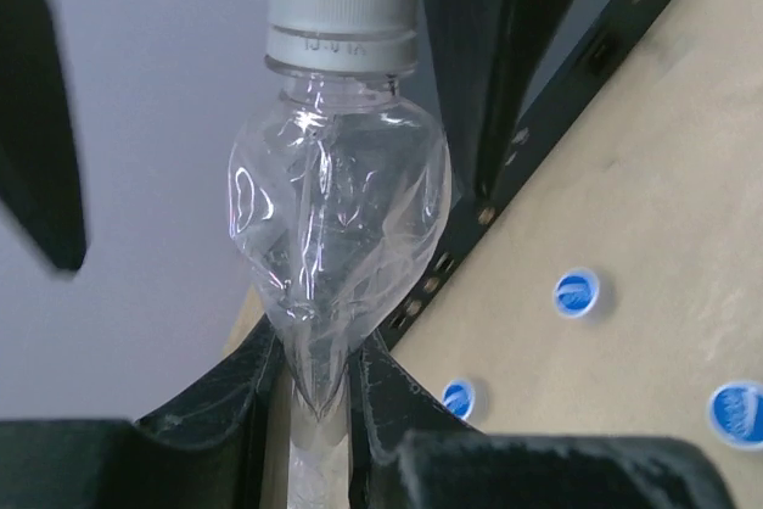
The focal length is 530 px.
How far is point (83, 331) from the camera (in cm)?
65.1
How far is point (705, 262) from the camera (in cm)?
27.5
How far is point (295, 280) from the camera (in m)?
0.111
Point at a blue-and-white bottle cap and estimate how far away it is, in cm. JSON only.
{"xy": [747, 410], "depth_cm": 22.8}
